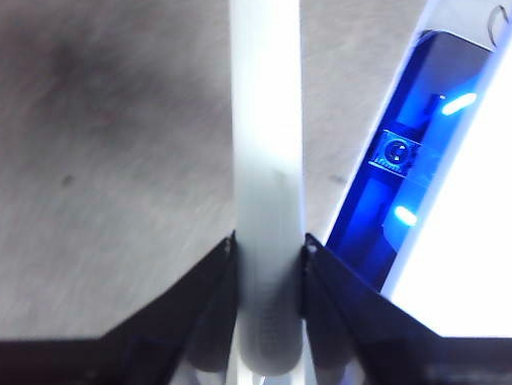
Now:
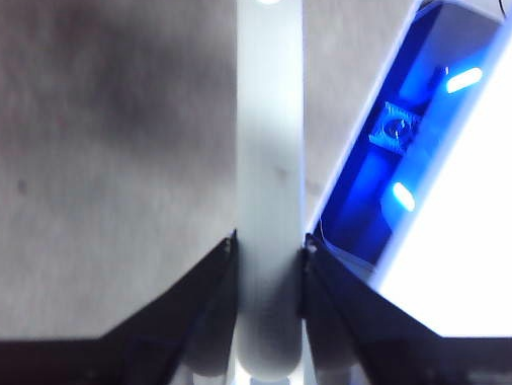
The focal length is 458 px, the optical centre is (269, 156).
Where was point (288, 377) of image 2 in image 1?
moved
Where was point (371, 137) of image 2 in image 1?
[372, 163]
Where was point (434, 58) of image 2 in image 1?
[430, 86]
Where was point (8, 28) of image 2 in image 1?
[58, 36]
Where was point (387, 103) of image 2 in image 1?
[385, 131]
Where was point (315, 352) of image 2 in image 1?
on the gripper
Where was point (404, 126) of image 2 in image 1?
[403, 149]
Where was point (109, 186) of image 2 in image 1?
[147, 179]
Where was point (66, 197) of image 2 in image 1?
[106, 189]
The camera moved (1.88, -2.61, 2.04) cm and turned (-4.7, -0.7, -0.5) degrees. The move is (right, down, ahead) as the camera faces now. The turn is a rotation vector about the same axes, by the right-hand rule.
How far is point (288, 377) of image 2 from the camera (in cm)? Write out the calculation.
Match in image 1: it moved, so can't triangulate
Depth by eye ~ 11.4 cm
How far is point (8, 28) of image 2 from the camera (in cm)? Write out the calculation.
Match in image 1: (58, 36)
Lens distortion: small
Without the rotation = (58, 36) rotated by (4.7, 0.7, 0.5) degrees = (61, -6)
Parallax in x = 61 - 8 = 53 px
Pixels from centre = 61 - 269 = -208 px
Depth = (focal length * move right - pixels from centre * move ahead) / parallax = (458 * 1.88 - (-208) * 2.04) / 53 = (861.04 - (-424.32)) / 53 = 1285.36 / 53 = 24.3 cm
